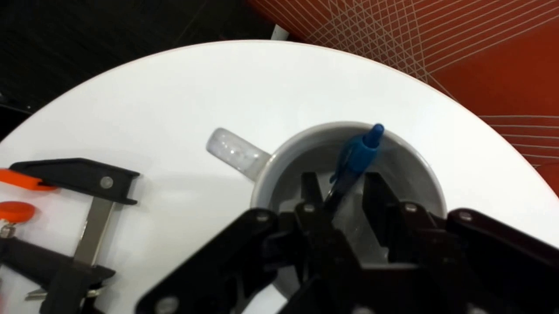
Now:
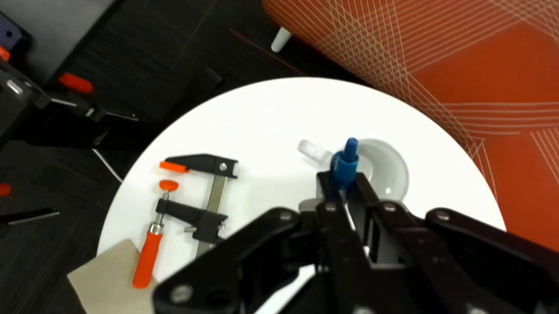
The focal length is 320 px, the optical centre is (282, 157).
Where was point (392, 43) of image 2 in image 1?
[406, 34]
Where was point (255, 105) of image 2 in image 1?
[176, 82]
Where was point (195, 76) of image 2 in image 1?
hidden
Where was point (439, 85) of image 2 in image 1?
[469, 90]
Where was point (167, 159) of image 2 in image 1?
[13, 166]
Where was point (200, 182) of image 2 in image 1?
[75, 208]
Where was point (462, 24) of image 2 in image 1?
[499, 12]
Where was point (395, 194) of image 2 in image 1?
hidden
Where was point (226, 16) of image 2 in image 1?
[215, 20]
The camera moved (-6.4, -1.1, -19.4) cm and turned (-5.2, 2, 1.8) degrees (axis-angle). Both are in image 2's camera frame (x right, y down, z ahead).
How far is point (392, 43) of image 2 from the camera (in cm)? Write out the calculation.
Match in image 1: (406, 34)
Lens distortion: small
Corrected for the turn = (406, 34) rotated by (5.2, -2, -1.8) degrees = (394, -3)
Parallax in y = -3 − 43 = -46 px
Pixels from centre = -3 − 157 = -160 px
Depth = (focal length × move down − pixels from centre × move ahead) / parallax = (320 × (-1.1) − (-160) × (-19.4)) / (-46) = (-352 − 3104) / (-46) = -3456 / (-46) = 75.1 cm
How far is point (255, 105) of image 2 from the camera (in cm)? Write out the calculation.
Match in image 1: (176, 82)
Lens distortion: small
Corrected for the turn = (176, 82) rotated by (5.2, -2, -1.8) degrees = (158, 53)
Parallax in x = 158 − 255 = -97 px
Pixels from centre = 158 − 282 = -124 px
Depth = (focal length × move right − pixels from centre × move ahead) / parallax = (320 × (-6.4) − (-124) × (-19.4)) / (-97) = (-2048 − 2405.6) / (-97) = -4453.6 / (-97) = 45.9 cm
